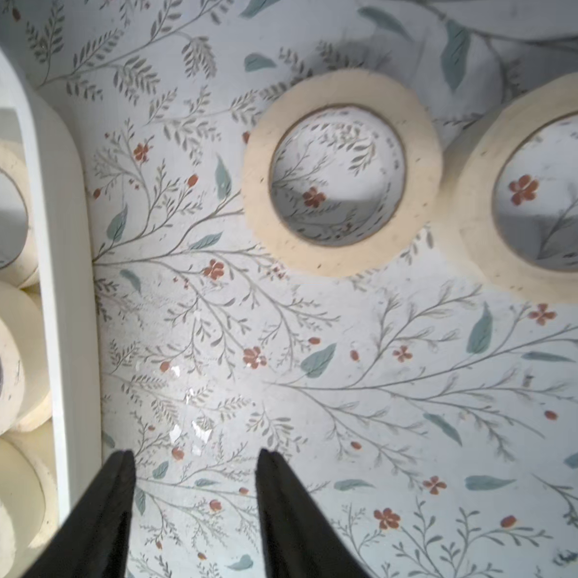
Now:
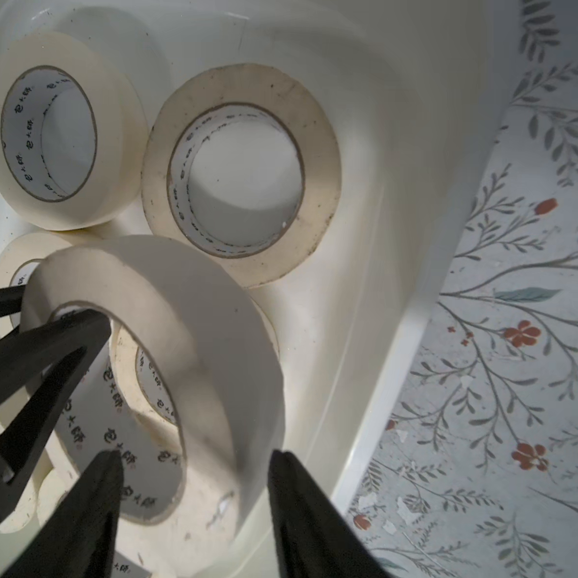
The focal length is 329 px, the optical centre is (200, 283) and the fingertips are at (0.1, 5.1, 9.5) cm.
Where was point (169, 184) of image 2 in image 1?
out of view
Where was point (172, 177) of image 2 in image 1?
out of view
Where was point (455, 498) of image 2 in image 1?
[226, 408]
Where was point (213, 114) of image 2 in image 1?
out of view
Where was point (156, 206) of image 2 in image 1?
out of view
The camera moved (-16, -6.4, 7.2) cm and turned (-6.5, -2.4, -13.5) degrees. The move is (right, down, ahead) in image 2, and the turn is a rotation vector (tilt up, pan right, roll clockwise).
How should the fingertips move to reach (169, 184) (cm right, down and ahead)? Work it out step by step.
Same point in image 1: out of view, so can't triangulate
Estimated depth ≈ 20.0 cm
Right of the camera ≈ -1.8 cm
Down from the camera ≈ -5.6 cm
From the fingertips = (right, down, depth) − fingertips = (-1.8, -5.6, 20.0) − (0.1, 5.1, 9.5) = (-1.9, -10.7, 10.5) cm
Is that point where the fingertips would close? no
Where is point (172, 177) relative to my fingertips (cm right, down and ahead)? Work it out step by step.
Same point in image 1: out of view, so can't triangulate
Estimated depth ≈ 20.2 cm
Right of the camera ≈ -1.7 cm
Down from the camera ≈ -6.1 cm
From the fingertips = (right, down, depth) − fingertips = (-1.7, -6.1, 20.2) − (0.1, 5.1, 9.5) = (-1.8, -11.2, 10.7) cm
Is that point where the fingertips would close? no
